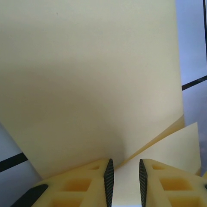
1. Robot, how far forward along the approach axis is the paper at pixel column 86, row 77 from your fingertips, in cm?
1.0 cm
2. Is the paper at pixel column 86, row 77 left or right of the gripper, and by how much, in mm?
19 mm left
